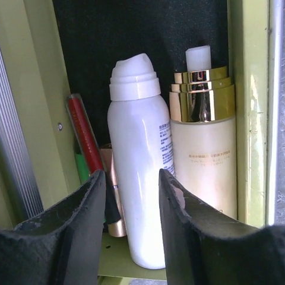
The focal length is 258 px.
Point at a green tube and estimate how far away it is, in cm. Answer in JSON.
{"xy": [81, 169], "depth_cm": 21.2}
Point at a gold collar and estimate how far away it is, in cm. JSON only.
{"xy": [202, 105], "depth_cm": 15.3}
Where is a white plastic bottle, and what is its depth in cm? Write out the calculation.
Pixel: (140, 160)
Edges: (130, 58), (157, 268)
Apparent size = sqrt((157 - 130)^2 + (268 - 58)^2) = 212 px
True size: about 15.5 cm
Distance = focal length * true size / apparent size = 258 * 15.5 / 212 = 18.9 cm
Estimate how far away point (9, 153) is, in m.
0.128
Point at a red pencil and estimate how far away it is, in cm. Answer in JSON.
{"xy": [82, 132], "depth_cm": 19.9}
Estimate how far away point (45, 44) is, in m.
0.177
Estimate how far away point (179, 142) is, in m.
0.170
